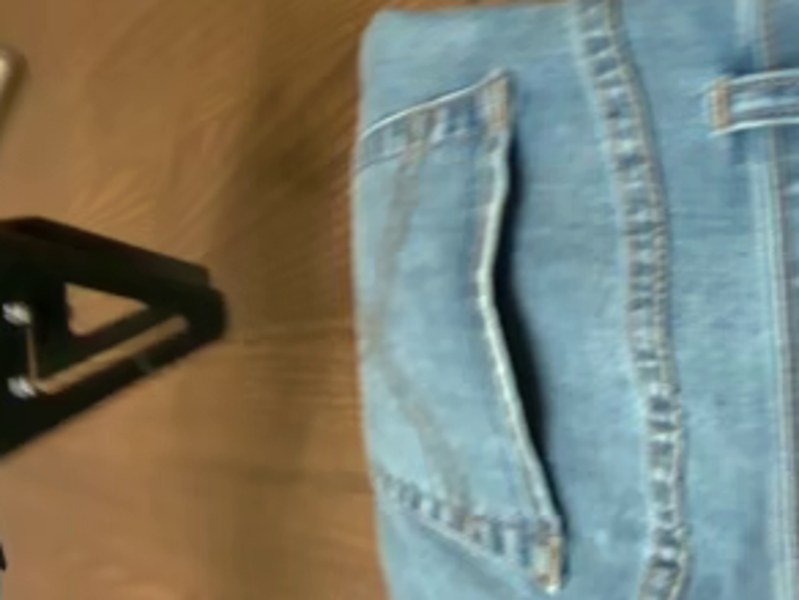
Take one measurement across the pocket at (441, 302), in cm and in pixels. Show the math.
Actual size ≈ 13.3 cm
Edges: (419, 105), (470, 546)
Size in pixels = √((470 − 419)² + (546 − 105)²) = 444 px
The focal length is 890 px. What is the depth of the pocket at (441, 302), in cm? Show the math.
Depth = focal length × actual size ÷ size in pixels = 890 × 13.3 ÷ 444 = 26.7 cm
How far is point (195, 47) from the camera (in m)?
0.514
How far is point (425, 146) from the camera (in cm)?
26.3
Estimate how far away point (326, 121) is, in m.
0.413
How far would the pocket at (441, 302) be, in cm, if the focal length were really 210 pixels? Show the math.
Depth = focal length × actual size ÷ size in pixels = 210 × 13.3 ÷ 444 = 6.3 cm
